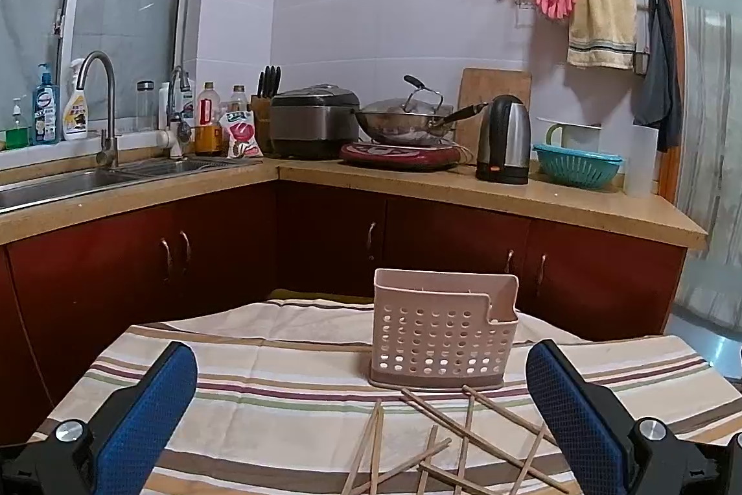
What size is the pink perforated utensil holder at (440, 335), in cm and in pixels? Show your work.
Real span: about 15.4 cm
Opposite edges: (441, 389), (447, 272)
Span in the image = sqrt((447 - 441)^2 + (389 - 272)^2) = 117 px
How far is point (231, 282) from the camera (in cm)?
105.3
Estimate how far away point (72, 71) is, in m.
1.025
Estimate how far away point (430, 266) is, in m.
0.976
